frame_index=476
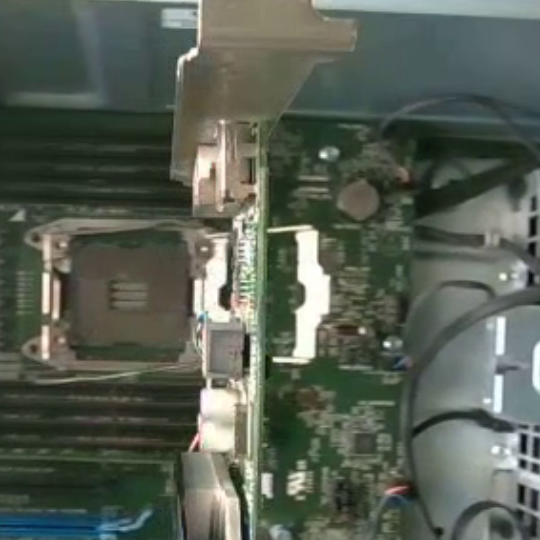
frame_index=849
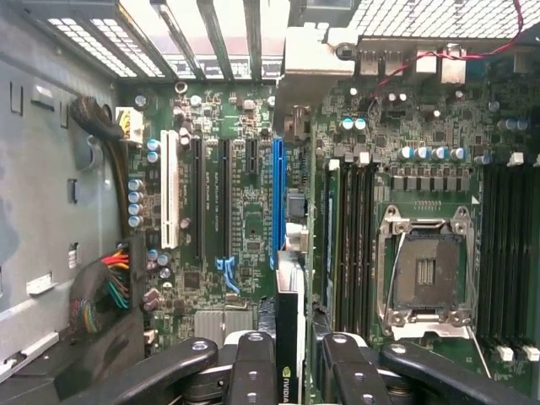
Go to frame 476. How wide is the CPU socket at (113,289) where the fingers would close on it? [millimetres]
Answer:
79 mm.
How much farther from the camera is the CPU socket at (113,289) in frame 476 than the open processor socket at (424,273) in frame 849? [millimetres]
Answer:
117 mm.
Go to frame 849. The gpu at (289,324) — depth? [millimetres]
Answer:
119 mm.
